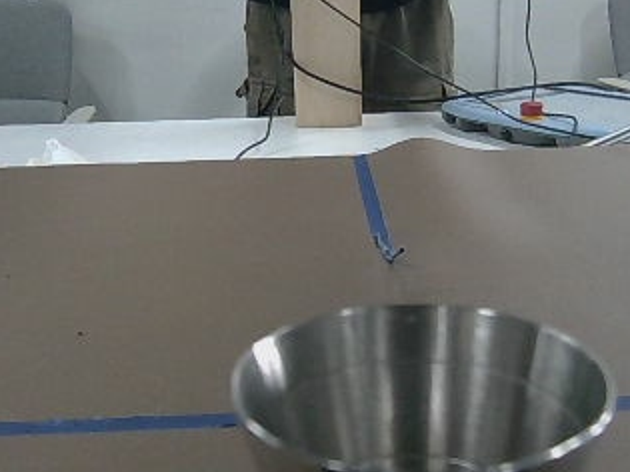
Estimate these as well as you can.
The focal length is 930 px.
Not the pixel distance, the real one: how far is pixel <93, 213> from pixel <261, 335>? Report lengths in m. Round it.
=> 0.23 m
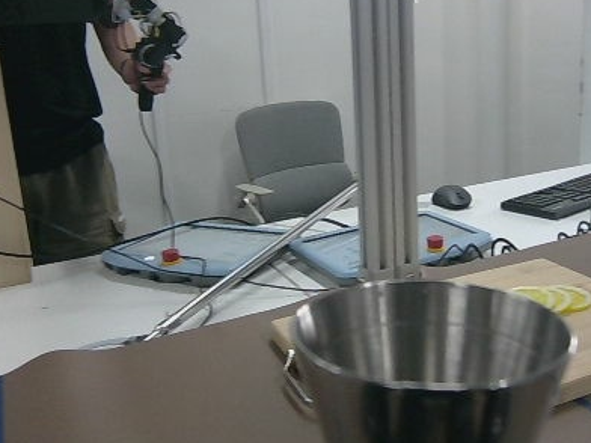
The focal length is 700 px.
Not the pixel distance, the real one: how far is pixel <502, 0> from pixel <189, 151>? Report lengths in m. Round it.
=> 1.34 m
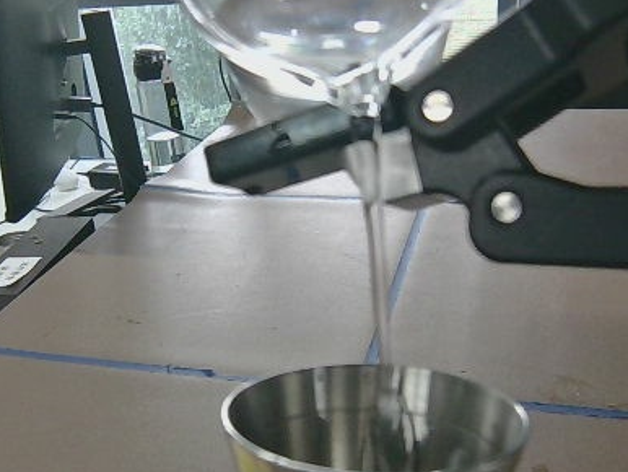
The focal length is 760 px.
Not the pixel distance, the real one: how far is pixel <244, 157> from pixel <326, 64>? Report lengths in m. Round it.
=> 0.03 m
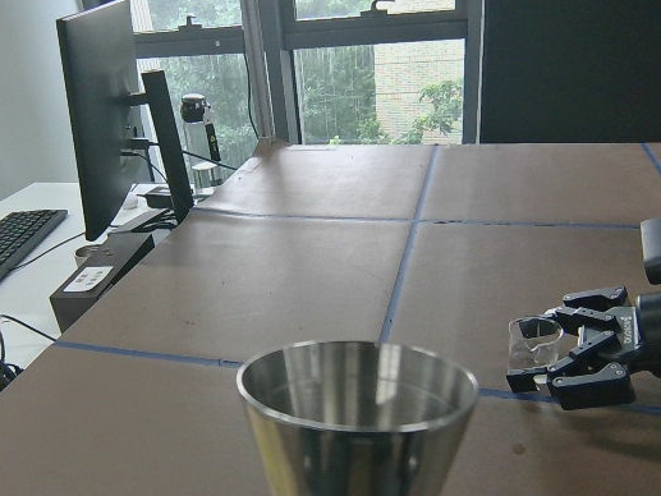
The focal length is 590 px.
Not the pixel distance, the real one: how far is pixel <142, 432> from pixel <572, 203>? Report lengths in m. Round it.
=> 0.74 m
